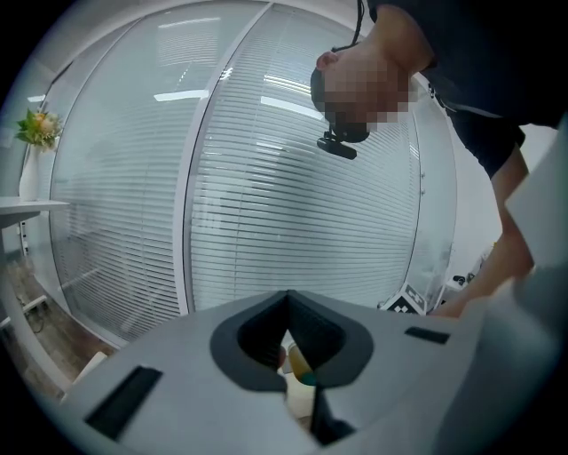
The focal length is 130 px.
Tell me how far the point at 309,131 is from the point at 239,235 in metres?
0.392

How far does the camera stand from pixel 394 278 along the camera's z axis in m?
0.616

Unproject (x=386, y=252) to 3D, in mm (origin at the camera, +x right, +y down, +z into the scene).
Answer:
(491, 117, 549)

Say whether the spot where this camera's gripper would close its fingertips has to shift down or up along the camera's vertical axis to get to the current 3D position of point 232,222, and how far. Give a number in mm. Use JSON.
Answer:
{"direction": "up", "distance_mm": 71}

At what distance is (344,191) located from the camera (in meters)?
0.433

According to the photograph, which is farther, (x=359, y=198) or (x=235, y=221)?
(x=359, y=198)

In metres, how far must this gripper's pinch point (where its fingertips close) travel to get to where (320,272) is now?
0.411

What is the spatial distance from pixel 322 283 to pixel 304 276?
90 mm

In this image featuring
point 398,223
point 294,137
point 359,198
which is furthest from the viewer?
point 398,223

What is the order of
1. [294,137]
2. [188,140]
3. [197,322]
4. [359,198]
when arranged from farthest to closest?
[359,198], [294,137], [188,140], [197,322]

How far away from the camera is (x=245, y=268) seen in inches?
16.28

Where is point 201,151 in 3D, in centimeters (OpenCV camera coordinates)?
(-22.6, -21.1, 30.3)

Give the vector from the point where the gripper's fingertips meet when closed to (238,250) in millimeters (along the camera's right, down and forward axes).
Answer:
(-150, 13, 286)

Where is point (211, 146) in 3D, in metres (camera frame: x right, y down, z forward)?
(-0.201, -0.228, 0.309)

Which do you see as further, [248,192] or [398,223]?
[398,223]

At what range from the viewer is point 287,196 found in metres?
0.398

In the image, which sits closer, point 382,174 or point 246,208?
point 246,208

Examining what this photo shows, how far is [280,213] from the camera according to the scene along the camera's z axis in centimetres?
40.4

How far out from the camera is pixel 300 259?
1.490 feet

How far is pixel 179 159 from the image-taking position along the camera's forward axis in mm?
283

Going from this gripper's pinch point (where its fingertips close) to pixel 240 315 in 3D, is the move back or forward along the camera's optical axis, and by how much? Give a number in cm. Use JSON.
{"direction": "back", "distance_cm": 4.3}

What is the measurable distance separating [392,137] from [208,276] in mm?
945

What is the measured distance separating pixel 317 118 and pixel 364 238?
47.4 cm

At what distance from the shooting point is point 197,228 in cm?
35.2

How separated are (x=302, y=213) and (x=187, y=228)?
13.67 inches

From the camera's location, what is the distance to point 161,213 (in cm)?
29.9

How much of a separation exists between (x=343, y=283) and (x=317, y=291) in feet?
0.389
